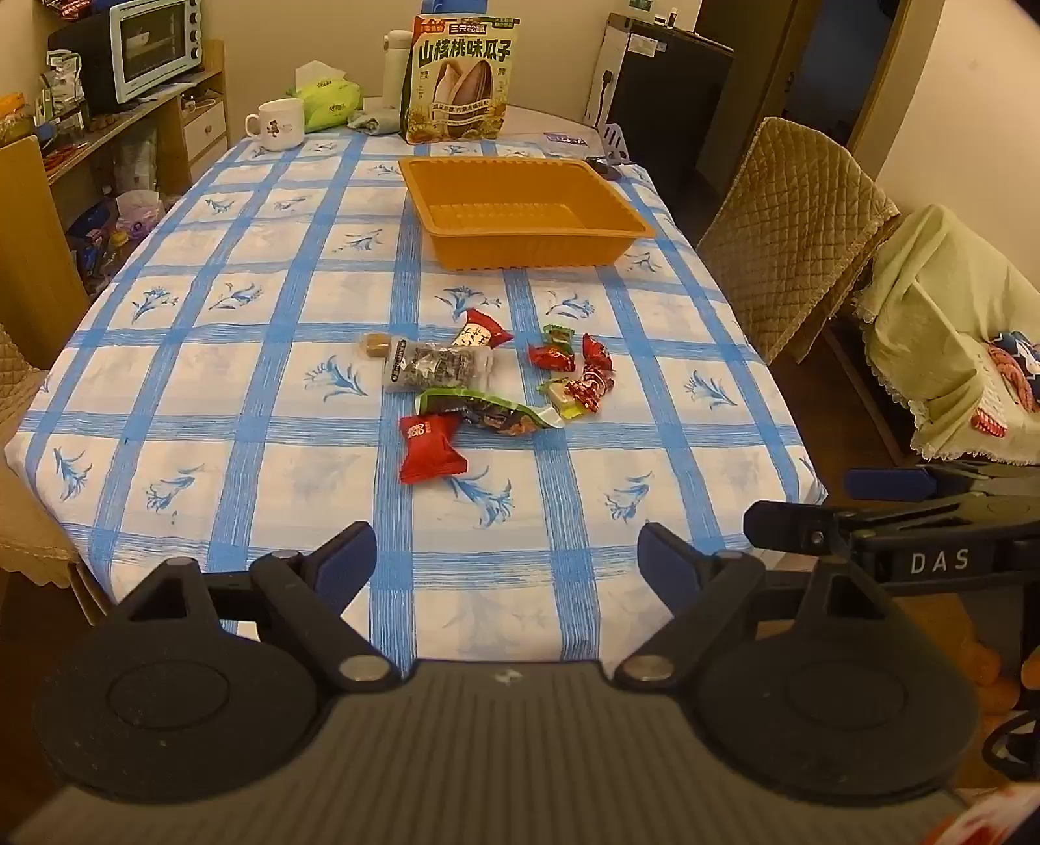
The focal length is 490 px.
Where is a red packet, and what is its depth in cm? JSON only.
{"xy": [429, 448], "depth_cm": 33.8}
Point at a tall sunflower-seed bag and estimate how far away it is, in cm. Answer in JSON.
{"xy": [458, 78], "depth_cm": 68.8}
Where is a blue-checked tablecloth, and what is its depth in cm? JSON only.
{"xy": [259, 363], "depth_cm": 39.2}
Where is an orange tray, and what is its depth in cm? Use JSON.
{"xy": [520, 169], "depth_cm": 61.5}
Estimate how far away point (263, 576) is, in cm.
8.1
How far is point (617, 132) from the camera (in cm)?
74.2
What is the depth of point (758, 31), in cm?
188.3
